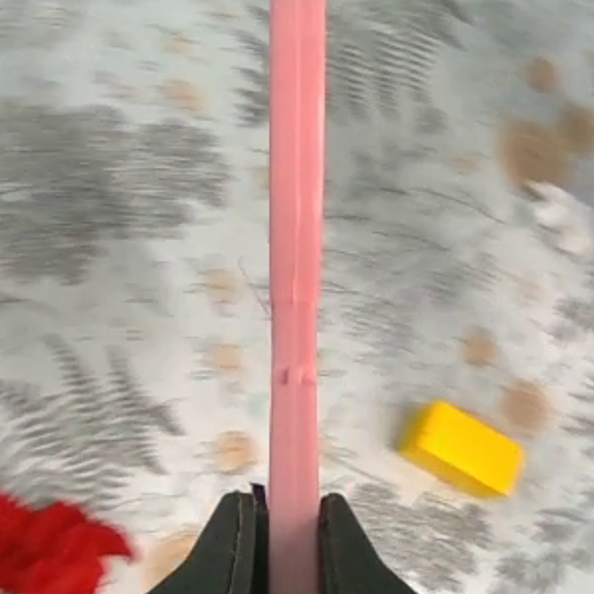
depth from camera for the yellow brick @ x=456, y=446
It's roughly 38.9 cm from the lens.
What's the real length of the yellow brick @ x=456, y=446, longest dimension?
That's around 5.6 cm.
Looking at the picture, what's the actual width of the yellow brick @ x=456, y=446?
Maybe 3.2 cm.
